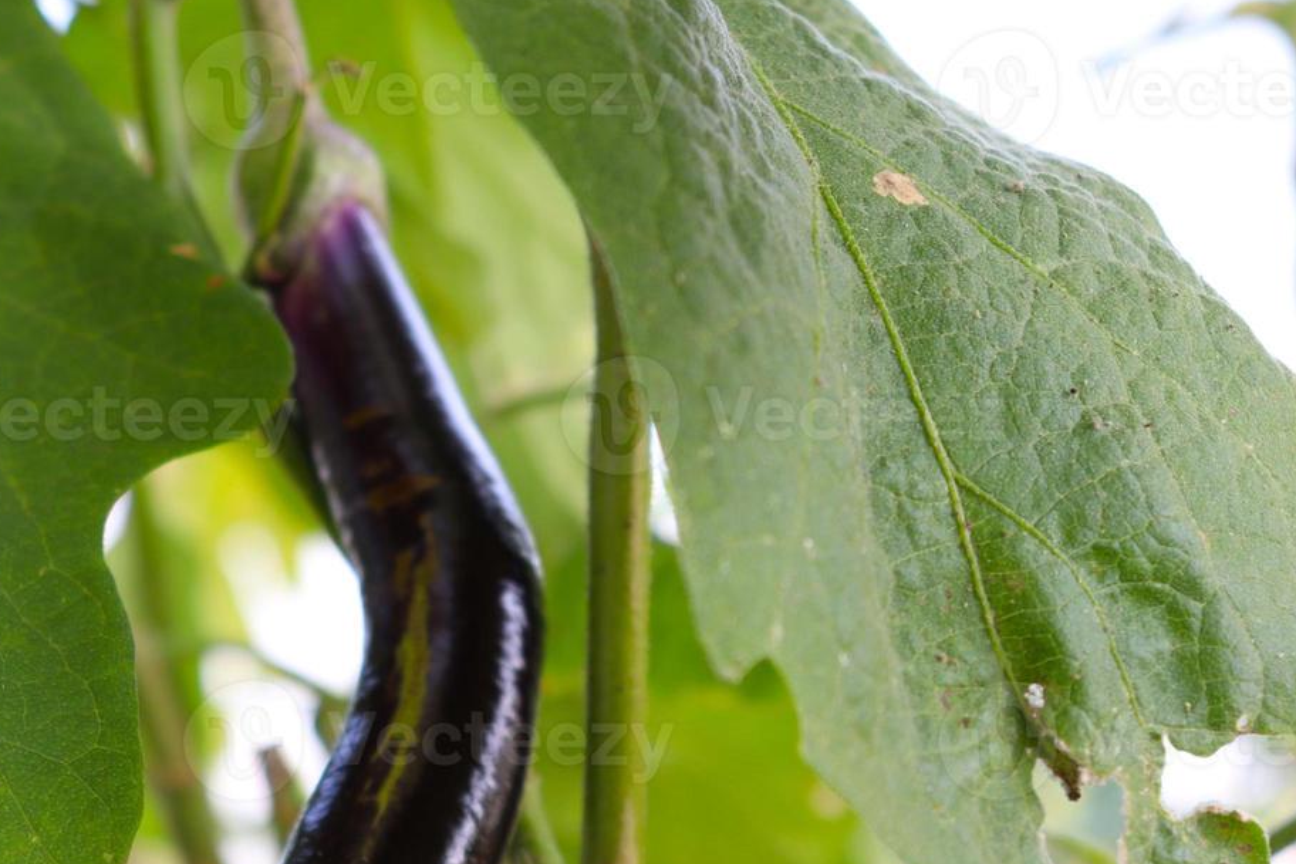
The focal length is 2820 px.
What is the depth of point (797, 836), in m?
0.745
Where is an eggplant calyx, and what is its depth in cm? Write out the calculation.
Pixel: (300, 176)
Edges: (250, 263), (331, 118)
Size in pixels = sqrt((331 - 250)**2 + (263 - 118)**2) = 166 px
Real size ~ 3.5 cm
Depth = focal length * real size / size in pixels = 2820 * 3.5 / 166 = 59.5 cm
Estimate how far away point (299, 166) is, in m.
0.592
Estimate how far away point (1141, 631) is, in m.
0.457
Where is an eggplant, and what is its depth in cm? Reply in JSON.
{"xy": [419, 662], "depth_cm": 50.5}
